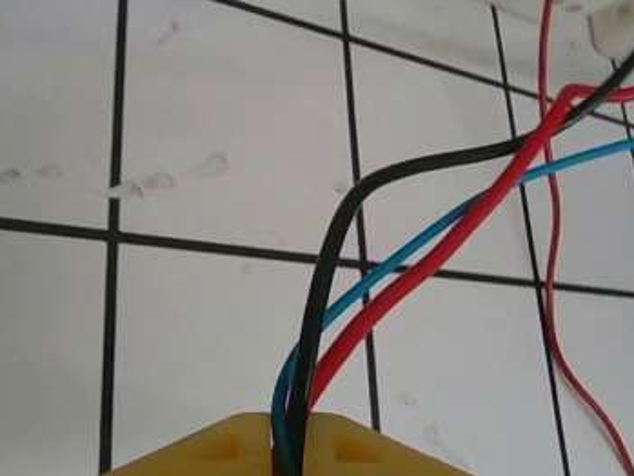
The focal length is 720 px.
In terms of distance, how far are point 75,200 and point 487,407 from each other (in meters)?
0.182

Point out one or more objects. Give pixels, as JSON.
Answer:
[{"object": "black cable", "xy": [322, 278]}]

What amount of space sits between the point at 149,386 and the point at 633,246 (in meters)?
0.276

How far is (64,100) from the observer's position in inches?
8.85

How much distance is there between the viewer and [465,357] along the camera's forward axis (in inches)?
11.72

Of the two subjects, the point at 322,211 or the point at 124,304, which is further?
the point at 322,211

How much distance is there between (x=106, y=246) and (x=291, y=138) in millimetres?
87

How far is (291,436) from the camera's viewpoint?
0.085 m

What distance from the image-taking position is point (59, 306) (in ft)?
0.686

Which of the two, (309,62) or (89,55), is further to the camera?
(309,62)

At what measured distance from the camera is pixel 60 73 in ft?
0.743

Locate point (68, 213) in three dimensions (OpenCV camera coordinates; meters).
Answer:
(-0.077, -0.008, 0.217)

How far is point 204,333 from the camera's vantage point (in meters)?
0.234

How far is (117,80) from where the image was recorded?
0.238 m

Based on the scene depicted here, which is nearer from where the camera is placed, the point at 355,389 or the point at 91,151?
the point at 91,151

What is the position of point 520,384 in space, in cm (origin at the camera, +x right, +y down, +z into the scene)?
(8.5, 6.1, 31.2)

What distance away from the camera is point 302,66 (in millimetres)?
287

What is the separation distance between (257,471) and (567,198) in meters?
0.320
